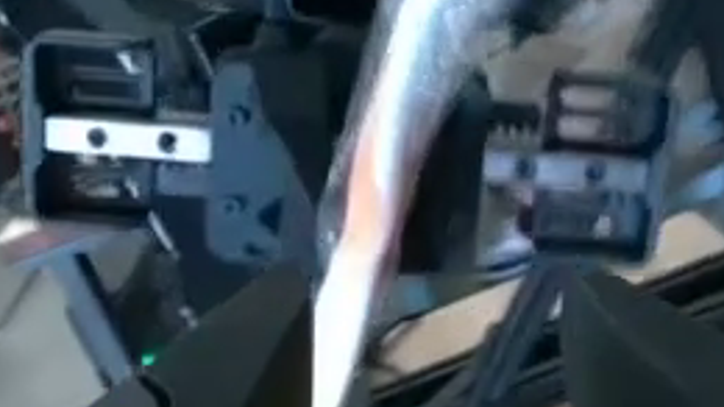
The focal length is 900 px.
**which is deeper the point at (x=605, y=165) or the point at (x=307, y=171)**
point at (x=605, y=165)

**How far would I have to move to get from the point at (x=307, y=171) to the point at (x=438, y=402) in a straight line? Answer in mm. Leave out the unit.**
433

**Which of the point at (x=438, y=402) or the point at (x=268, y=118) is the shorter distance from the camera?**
point at (x=268, y=118)

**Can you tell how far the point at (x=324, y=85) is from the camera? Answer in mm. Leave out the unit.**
239

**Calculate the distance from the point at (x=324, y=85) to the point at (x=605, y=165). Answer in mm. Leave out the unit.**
82

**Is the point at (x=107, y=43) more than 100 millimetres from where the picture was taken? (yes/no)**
Yes

